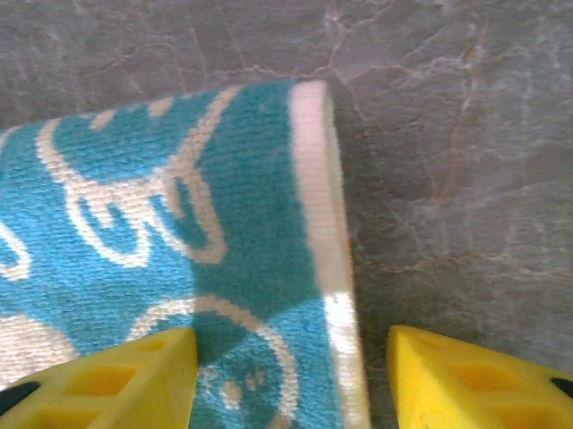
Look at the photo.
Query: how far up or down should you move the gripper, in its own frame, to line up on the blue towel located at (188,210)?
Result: 0.036 metres up
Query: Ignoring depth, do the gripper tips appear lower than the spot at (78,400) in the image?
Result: no
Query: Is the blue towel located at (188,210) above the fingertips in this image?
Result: yes
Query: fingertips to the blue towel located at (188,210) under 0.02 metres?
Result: no
